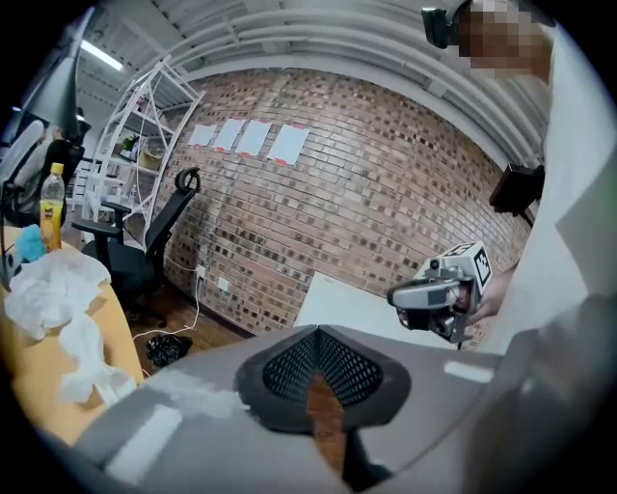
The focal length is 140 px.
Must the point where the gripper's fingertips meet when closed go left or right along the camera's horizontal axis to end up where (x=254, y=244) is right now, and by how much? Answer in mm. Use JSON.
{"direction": "left", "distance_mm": 395}

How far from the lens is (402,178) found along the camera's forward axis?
830mm

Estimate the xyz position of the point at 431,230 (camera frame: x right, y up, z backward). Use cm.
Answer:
(83.0, 15.3, -83.8)

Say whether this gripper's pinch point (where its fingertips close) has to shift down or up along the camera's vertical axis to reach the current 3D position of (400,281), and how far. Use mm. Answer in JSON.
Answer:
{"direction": "down", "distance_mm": 145}

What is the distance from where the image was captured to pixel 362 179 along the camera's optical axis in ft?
2.814

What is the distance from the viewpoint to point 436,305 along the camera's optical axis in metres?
0.156

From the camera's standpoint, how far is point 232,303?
3.326ft

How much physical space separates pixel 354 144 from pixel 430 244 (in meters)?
0.867

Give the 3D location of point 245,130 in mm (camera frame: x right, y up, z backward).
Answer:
(-517, 949, -884)

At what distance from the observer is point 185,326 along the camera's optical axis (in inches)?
32.77

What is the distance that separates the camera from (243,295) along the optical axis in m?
0.999

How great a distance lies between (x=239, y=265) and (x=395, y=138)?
1459 mm

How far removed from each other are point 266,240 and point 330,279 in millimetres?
486

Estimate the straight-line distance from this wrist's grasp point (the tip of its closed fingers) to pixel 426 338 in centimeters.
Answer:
69.9

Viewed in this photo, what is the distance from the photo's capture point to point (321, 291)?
0.627 meters

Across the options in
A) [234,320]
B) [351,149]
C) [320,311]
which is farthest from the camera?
[234,320]

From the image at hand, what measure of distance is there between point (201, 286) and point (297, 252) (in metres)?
0.871

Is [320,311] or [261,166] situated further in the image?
[261,166]

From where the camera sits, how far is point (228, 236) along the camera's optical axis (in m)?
0.969

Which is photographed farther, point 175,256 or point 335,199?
point 175,256

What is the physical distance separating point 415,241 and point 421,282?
0.832 metres

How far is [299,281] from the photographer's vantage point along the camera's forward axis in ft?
3.124

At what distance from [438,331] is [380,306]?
576mm

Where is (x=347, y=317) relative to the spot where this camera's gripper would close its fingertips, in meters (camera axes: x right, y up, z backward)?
(0.117, -0.177, -0.365)

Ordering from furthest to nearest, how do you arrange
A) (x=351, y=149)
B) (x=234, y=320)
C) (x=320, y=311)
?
(x=234, y=320) > (x=351, y=149) > (x=320, y=311)

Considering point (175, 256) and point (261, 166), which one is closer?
point (261, 166)

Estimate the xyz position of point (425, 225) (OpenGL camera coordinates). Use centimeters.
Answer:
(78.0, 18.4, -84.0)
